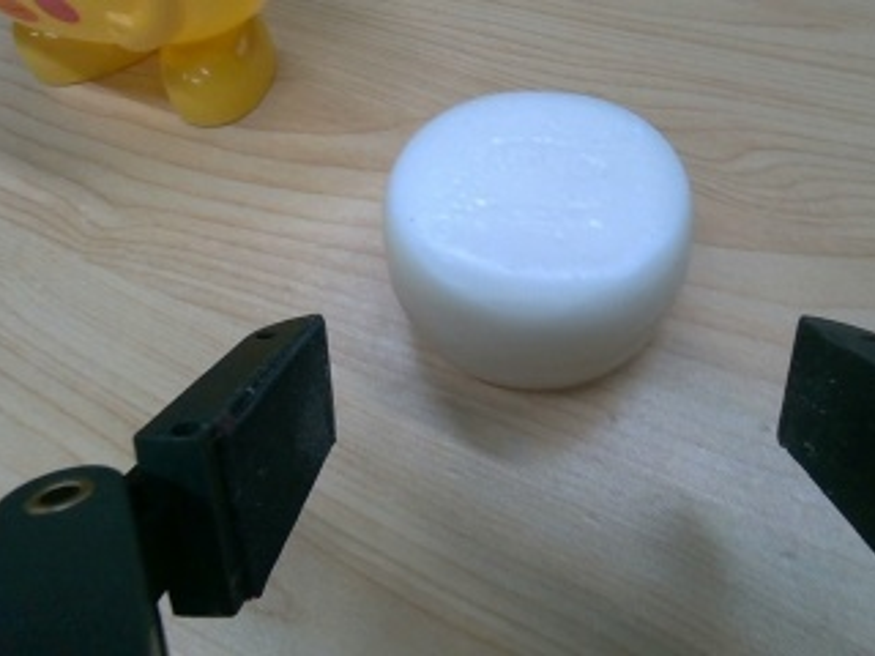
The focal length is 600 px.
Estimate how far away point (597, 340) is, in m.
0.11
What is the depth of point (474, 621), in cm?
11.2
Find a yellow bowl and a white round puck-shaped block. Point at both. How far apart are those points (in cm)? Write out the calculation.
Yellow bowl: at (135, 42), depth: about 15.5 cm
White round puck-shaped block: at (540, 233), depth: about 11.3 cm
Gap in the image plane: about 11.9 cm
Depth gap = 15.5 - 11.3 = 4.2 cm
Distance = sqrt(gap in the image plane^2 + depth gap^2) = sqrt(11.9^2 + 4.2^2) = 12.6 cm
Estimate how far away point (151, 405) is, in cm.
13.6
